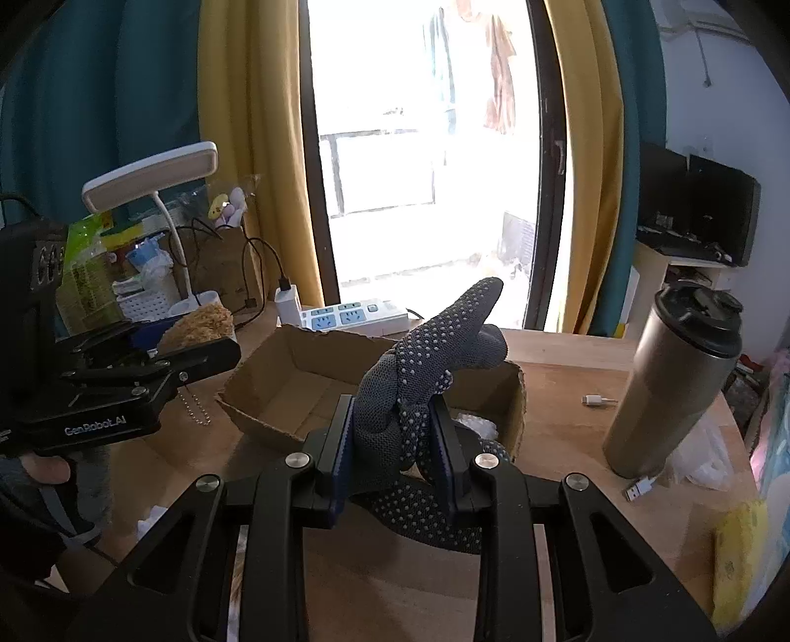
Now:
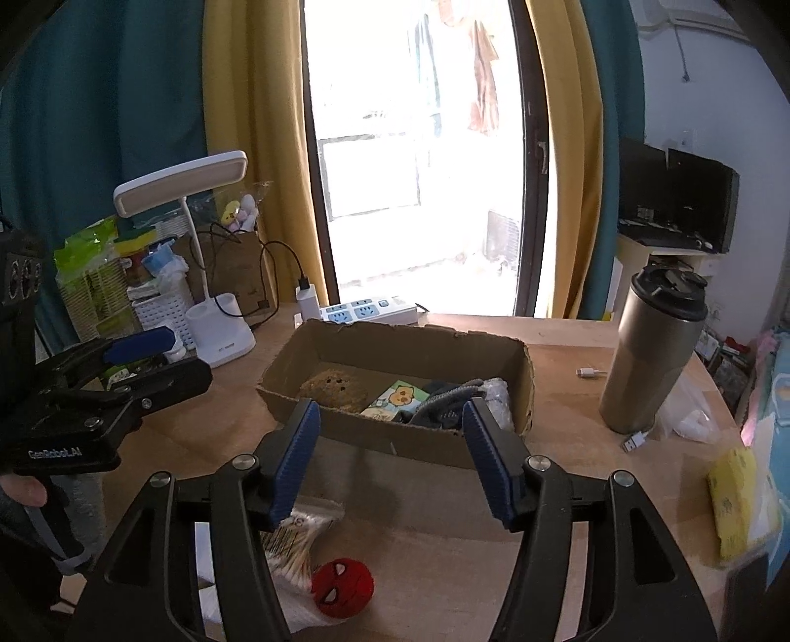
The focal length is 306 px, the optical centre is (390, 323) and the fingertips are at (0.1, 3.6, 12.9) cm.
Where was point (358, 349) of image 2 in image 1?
[334, 360]
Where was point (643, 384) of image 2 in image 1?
[658, 423]
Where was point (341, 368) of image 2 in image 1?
[318, 379]
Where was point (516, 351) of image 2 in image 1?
[510, 376]
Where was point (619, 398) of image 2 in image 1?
[627, 435]
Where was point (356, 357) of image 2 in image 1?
[332, 368]
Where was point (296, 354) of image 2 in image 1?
[267, 362]
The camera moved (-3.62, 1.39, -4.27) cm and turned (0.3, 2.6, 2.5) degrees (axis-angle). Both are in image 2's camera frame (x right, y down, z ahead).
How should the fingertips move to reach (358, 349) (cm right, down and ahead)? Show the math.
Same point in image 1: (334, 360)
Lens distortion: small
Corrected for the turn = (334, 360) rotated by (-0.3, -2.6, -2.5) degrees = (321, 365)
Shift in x = 321 - 358 = -37 px
Pixels from centre = 321 - 390 = -69 px
Depth = (focal length · move right - pixels from centre · move ahead) / shift = (306 · (-3.62) - (-69) · (-4.27)) / (-37) = (-1107.72 - 294.63) / (-37) = -1402.35 / (-37) = 37.9 cm
Right of the camera = (x - centre x) · depth / focal length = (358 - 390) · 37.9 / 306 = -4.0 cm
Down from the camera = (y - centre y) · depth / focal length = (349 - 323) · 37.9 / 306 = 3.2 cm
From the fingertips = (right, down, depth) - fingertips = (-4.0, 3.2, 37.9) - (0.1, 3.6, 12.9) = (-4.1, -0.4, 25.0) cm
Between the fingers? no
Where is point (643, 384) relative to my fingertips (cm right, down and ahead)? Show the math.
Same point in image 1: (658, 423)
Lens distortion: too large to triangulate
Depth by eye ≈ 20.6 cm
Right of the camera ≈ 23.5 cm
Down from the camera ≈ 5.7 cm
From the fingertips = (right, down, depth) - fingertips = (23.5, 5.7, 20.6) - (0.1, 3.6, 12.9) = (23.4, 2.1, 7.7) cm
Between the fingers? no
